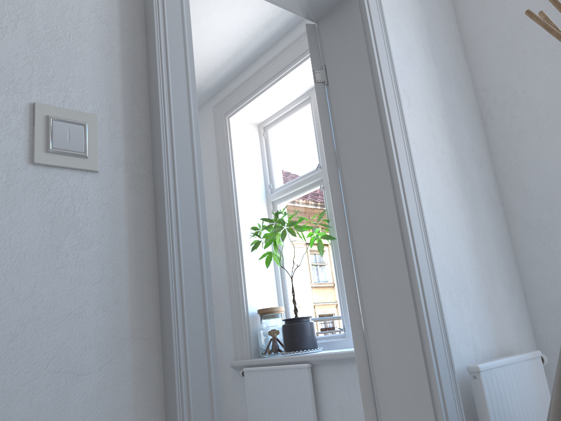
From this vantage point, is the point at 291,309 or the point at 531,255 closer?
the point at 531,255

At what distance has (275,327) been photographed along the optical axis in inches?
134

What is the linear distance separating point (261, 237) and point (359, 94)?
7.26ft

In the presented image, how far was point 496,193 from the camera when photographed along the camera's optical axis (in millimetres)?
2148

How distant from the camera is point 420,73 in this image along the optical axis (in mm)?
2008

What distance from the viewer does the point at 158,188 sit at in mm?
1056

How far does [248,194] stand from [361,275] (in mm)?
2280

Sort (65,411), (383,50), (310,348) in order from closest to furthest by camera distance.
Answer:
1. (65,411)
2. (383,50)
3. (310,348)

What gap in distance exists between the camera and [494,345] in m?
1.80

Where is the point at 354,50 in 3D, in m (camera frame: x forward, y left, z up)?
(1.80, -0.27, 0.61)

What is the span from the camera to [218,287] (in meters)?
3.88

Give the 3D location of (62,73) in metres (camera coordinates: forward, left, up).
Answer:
(1.01, 0.45, 0.29)

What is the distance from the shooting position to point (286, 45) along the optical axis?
3.44m

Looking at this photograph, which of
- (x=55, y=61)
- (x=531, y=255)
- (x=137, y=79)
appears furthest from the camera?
(x=531, y=255)

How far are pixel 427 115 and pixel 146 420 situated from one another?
60.6 inches

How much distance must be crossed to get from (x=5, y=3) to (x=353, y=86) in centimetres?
116

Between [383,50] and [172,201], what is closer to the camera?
[172,201]

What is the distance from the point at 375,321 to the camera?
163 cm

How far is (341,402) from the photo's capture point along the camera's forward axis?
9.17 feet

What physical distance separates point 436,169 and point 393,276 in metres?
0.53

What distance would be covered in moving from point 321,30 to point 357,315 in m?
1.12

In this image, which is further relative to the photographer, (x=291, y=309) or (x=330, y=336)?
(x=291, y=309)

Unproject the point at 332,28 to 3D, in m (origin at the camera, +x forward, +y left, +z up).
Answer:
(1.90, -0.20, 0.72)
